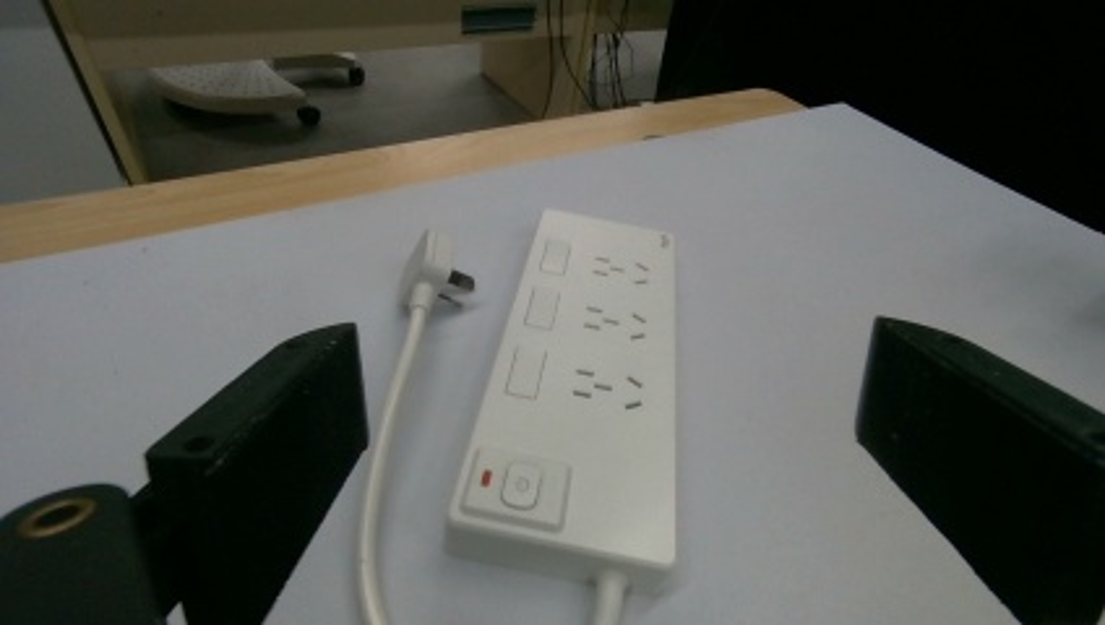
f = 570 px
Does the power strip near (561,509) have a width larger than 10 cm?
no
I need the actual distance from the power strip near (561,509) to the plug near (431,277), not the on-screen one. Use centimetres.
about 13.8 cm
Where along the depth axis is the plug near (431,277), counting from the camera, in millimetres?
about 291 mm
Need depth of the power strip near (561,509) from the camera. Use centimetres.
about 21.1 cm
